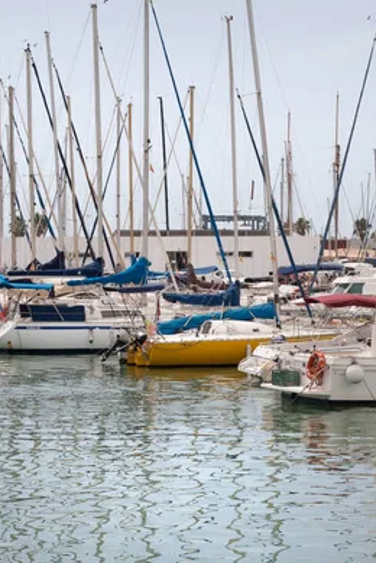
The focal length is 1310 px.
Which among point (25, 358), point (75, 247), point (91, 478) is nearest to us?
point (91, 478)

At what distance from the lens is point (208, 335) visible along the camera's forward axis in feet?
136

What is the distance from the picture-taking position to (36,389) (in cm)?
3722

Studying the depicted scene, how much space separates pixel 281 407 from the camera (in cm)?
3193

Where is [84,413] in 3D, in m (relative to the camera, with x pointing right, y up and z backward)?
(-2.50, -3.20, -31.65)

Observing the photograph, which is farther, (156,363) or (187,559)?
(156,363)

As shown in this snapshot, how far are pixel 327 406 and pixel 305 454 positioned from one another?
6136mm

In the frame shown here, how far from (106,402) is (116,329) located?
13.9 metres

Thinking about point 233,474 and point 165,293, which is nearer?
point 233,474

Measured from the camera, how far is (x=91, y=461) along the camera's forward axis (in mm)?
24527

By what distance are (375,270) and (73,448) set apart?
112 ft

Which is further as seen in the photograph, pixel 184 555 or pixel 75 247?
pixel 75 247

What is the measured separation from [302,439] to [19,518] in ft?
30.4

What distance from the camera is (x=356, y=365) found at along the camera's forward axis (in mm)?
30503

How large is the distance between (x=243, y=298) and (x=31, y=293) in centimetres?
915

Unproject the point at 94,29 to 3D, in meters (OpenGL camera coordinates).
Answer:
(-4.00, 10.83, -55.73)

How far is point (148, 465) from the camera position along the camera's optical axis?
24.0 m

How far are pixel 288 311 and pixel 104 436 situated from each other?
22.8 meters

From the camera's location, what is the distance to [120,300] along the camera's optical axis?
2007 inches

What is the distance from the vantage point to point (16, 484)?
2192cm

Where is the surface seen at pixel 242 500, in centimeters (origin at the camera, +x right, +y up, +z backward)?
(84, -341, -2048)

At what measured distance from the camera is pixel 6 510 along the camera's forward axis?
19.6 m

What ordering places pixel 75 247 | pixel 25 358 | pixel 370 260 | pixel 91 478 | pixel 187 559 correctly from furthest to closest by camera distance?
pixel 370 260 > pixel 75 247 > pixel 25 358 > pixel 91 478 > pixel 187 559
